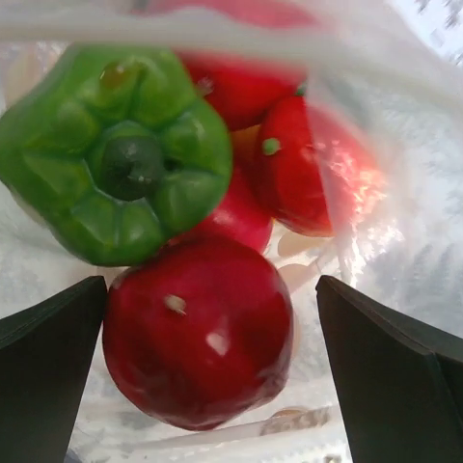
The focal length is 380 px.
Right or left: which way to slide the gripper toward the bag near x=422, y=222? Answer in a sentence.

Pretty sure it's right.

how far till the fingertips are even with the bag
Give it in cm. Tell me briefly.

11.4 centimeters ahead.

